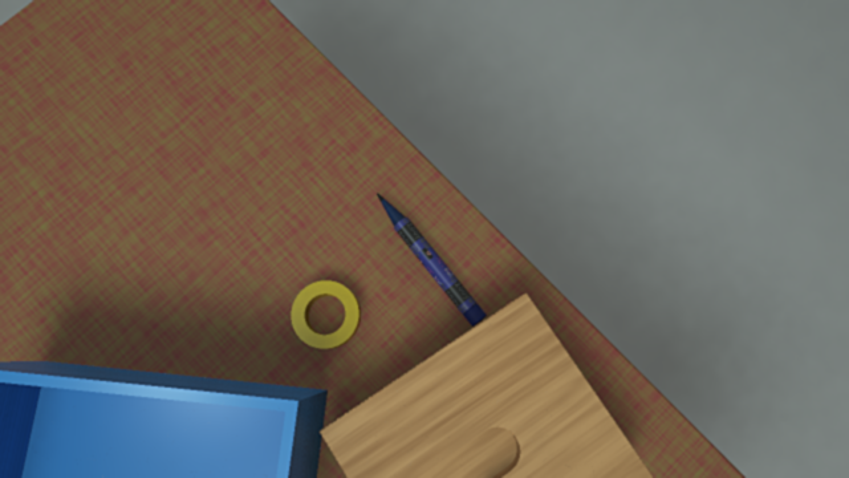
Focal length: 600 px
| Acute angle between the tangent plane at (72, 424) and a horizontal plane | 0° |
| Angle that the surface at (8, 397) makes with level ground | 90° |
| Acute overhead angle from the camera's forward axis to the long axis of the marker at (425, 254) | 40° |
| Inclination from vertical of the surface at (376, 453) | 90° |
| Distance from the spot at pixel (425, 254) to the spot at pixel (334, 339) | 9.7 centimeters |
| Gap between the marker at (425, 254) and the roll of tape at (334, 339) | 5.9 centimeters |
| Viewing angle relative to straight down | 11° |
